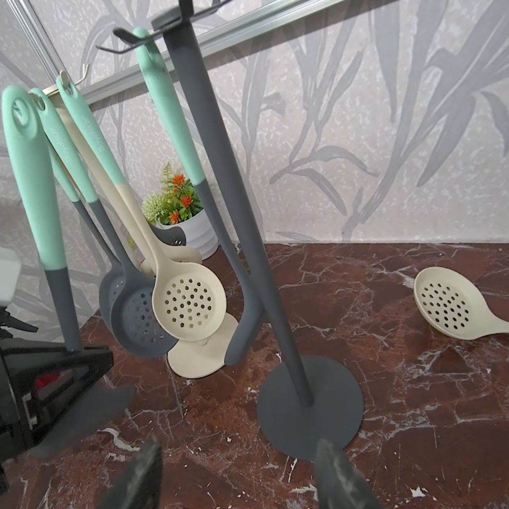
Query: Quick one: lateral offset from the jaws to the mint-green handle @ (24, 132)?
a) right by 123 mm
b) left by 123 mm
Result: b
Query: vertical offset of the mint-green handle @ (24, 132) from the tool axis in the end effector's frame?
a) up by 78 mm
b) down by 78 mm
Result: a
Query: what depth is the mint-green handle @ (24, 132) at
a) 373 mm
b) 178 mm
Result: b
